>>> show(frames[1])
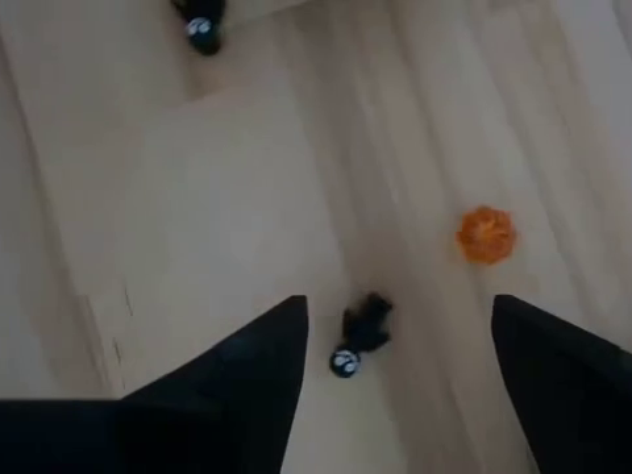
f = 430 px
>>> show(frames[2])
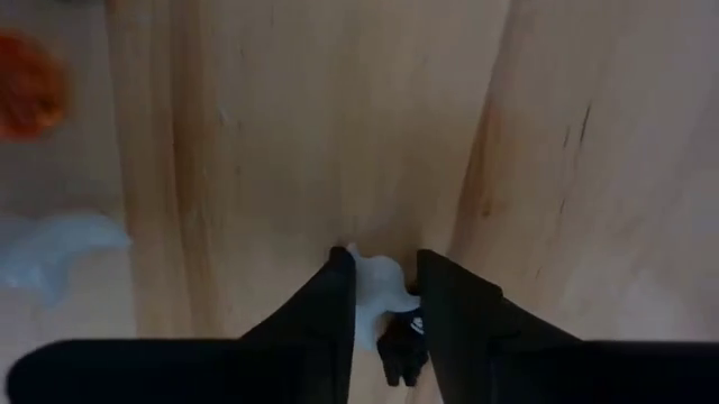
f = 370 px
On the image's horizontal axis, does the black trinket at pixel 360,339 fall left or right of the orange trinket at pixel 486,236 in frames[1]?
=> Left
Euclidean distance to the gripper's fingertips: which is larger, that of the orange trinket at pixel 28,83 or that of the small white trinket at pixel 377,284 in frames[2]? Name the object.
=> The orange trinket
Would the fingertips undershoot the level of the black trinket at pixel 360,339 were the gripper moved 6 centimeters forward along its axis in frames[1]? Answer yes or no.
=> No
